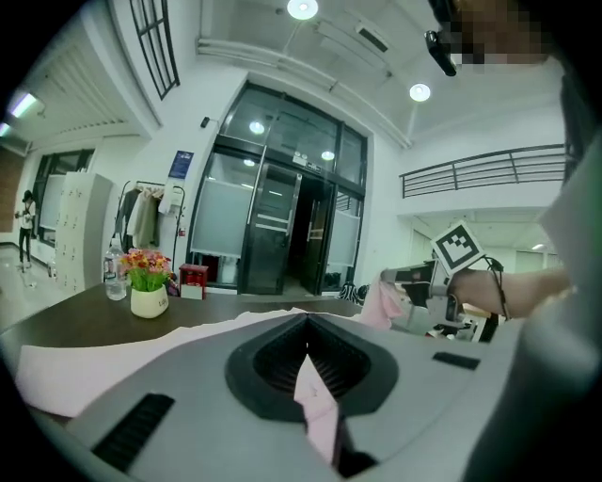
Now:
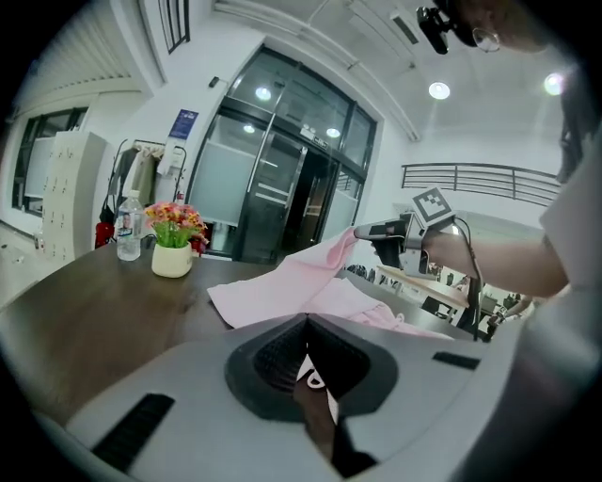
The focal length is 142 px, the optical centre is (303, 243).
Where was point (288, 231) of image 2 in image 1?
[293, 257]
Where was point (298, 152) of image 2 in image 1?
[294, 180]
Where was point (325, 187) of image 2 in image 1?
[325, 210]
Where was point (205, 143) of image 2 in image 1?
[204, 180]
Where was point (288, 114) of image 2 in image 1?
[282, 144]
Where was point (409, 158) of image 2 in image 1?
[405, 167]
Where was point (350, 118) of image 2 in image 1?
[340, 138]
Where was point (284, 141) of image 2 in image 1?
[278, 171]
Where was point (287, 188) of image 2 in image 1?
[286, 216]
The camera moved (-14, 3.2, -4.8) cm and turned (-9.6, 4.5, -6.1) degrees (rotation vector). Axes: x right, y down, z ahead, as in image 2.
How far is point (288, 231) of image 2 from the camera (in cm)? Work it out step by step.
In image 1: (293, 257)
Lens distortion: small
Corrected for the turn = (293, 257) rotated by (9.6, -4.5, 6.1) degrees = (282, 231)
Parallax in x = 282 − 288 = -6 px, too small to triangulate
Estimated depth ≈ 315.4 cm
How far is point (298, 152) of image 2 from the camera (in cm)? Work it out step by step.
In image 1: (294, 180)
Lens distortion: too large to triangulate
Estimated depth ≈ 242.0 cm
